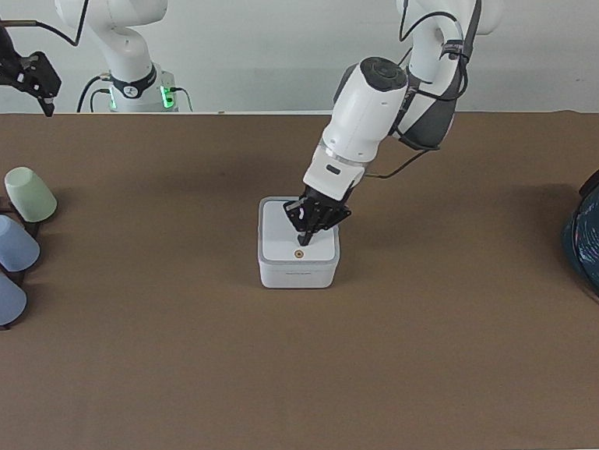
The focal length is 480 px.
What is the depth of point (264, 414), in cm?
81.4
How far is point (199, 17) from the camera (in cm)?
171.4
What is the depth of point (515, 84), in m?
2.04
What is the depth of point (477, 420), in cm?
81.5
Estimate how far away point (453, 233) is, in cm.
103.8
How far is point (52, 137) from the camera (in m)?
1.17
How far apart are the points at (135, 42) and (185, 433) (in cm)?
91.5
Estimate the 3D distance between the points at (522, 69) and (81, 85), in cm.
168.3
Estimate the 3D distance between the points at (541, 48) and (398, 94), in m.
1.60
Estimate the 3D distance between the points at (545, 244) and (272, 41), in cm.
122.2
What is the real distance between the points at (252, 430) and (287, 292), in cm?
25.8
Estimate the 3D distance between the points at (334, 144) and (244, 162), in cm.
47.1
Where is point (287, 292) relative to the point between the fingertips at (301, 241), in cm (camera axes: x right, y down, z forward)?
-2.7, 10.6, 6.1
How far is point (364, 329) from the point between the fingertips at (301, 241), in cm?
20.8
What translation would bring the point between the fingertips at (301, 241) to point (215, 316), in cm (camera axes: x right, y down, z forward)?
-16.5, 14.6, 3.2
